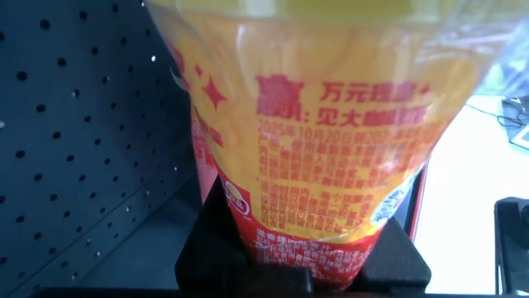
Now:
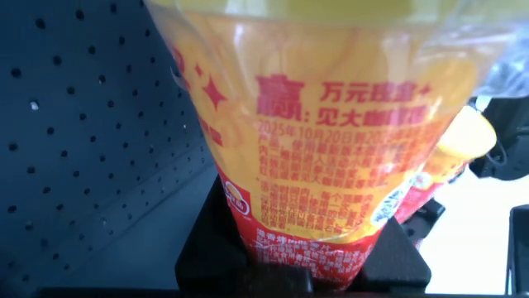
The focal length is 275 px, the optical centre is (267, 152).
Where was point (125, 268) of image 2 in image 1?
[130, 273]
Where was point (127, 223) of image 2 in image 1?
[132, 226]
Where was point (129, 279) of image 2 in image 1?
[135, 284]
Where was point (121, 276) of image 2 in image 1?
[127, 281]
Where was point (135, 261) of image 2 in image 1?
[141, 266]
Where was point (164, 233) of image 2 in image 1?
[169, 236]
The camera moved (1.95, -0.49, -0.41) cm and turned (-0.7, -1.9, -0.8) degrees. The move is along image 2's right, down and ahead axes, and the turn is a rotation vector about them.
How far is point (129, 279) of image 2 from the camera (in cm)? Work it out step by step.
Same point in image 1: (135, 284)
Lens distortion: small
Corrected for the turn = (135, 284) rotated by (0.7, 1.9, 0.8) degrees = (145, 276)
Shift in x = 145 - 129 = 16 px
Pixels from centre = 145 - 267 = -122 px
Depth = (focal length * move right - pixels from centre * move ahead) / shift = (275 * 1.95 - (-122) * (-0.41)) / 16 = (536.25 - 50.02) / 16 = 486.23 / 16 = 30.4 cm
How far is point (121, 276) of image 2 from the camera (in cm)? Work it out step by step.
Same point in image 1: (127, 281)
Lens distortion: small
Corrected for the turn = (127, 281) rotated by (0.7, 1.9, 0.8) degrees = (137, 273)
Shift in x = 137 - 121 = 16 px
Pixels from centre = 137 - 267 = -130 px
Depth = (focal length * move right - pixels from centre * move ahead) / shift = (275 * 1.95 - (-130) * (-0.41)) / 16 = (536.25 - 53.3) / 16 = 482.95 / 16 = 30.2 cm
